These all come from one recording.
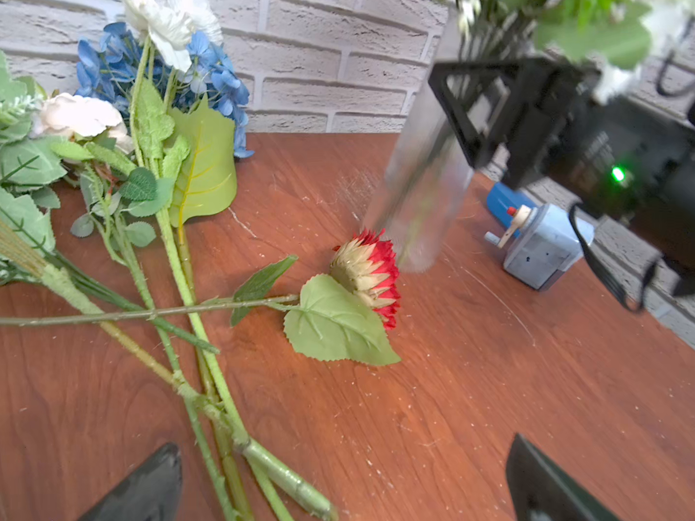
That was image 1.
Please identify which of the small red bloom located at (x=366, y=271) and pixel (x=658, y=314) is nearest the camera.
The small red bloom located at (x=366, y=271).
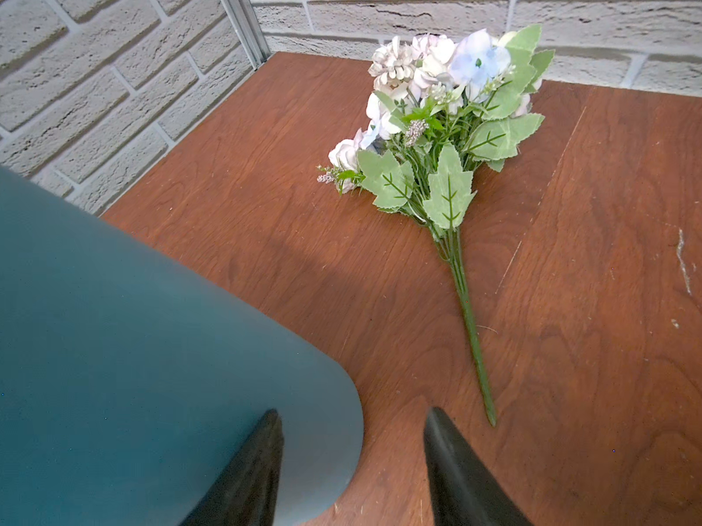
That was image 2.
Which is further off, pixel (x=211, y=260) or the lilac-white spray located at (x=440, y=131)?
Pixel (x=211, y=260).
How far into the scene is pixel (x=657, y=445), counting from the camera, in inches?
6.7 inches.
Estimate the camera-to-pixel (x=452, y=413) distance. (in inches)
7.9 inches.
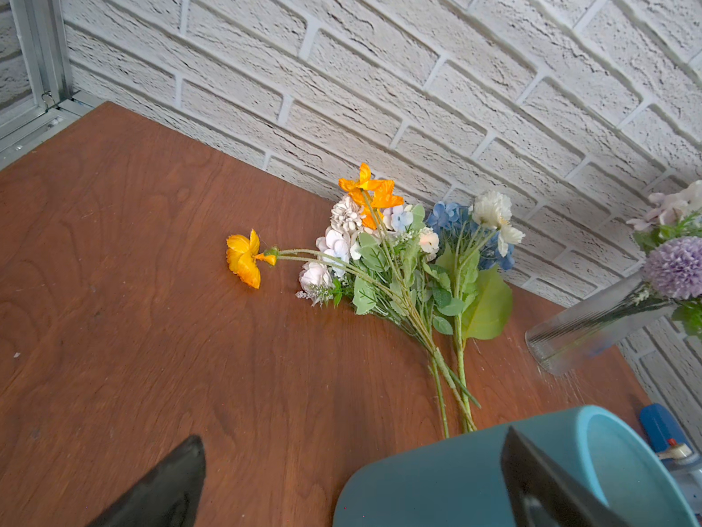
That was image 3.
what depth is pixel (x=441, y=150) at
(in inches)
19.7 inches.
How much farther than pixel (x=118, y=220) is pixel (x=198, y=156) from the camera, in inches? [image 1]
1.9 inches.
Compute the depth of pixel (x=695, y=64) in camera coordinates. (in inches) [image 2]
10.5 inches.
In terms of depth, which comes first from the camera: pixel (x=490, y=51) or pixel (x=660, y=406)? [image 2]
Pixel (x=660, y=406).
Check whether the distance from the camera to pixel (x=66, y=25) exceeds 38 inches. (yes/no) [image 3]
No.
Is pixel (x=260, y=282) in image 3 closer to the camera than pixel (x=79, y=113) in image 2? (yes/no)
Yes.
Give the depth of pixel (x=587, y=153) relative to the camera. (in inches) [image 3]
19.5 inches.
